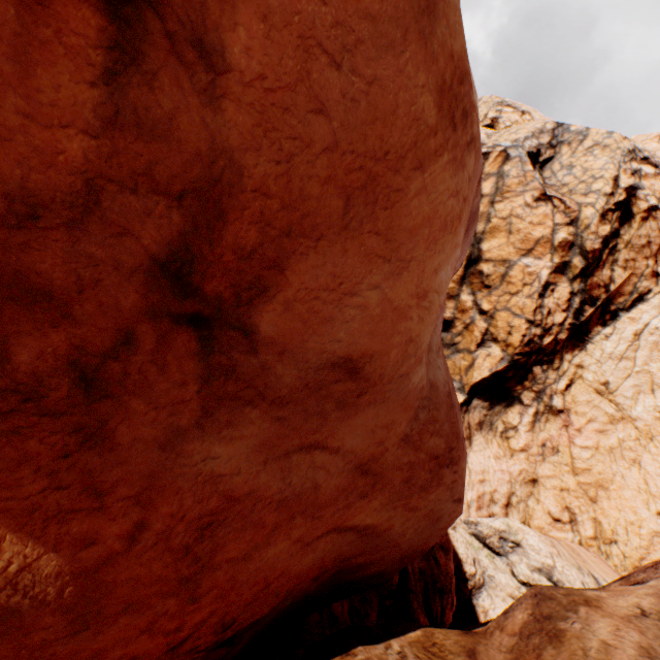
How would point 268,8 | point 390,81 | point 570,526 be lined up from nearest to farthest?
point 268,8 < point 390,81 < point 570,526

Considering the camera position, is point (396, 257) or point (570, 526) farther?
point (570, 526)

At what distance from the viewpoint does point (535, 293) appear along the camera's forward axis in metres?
18.8

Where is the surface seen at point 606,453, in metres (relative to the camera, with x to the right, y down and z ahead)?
(15.88, 7.07, 18.92)

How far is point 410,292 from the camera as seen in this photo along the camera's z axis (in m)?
2.89

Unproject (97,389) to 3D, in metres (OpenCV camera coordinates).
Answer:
(-1.30, 0.33, 1.84)

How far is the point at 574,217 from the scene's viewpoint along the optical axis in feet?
61.1

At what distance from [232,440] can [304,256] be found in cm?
144

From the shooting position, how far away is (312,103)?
5.86 feet

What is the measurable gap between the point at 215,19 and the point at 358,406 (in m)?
2.94

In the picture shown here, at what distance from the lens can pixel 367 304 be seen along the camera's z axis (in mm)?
2709

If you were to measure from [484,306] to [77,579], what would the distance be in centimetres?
2153

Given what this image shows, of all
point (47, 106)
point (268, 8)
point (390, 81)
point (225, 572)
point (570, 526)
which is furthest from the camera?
point (570, 526)

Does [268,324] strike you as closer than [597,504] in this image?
Yes

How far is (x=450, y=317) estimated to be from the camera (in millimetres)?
21609

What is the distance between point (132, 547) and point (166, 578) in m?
0.48

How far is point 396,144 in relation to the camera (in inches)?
85.0

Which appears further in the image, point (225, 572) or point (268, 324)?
point (225, 572)

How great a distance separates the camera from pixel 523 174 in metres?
19.2

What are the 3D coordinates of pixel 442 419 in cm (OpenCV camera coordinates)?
(163, 129, 478)

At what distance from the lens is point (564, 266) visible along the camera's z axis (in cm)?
1908

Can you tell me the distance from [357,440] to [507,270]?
64.2 feet

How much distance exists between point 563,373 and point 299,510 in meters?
22.2
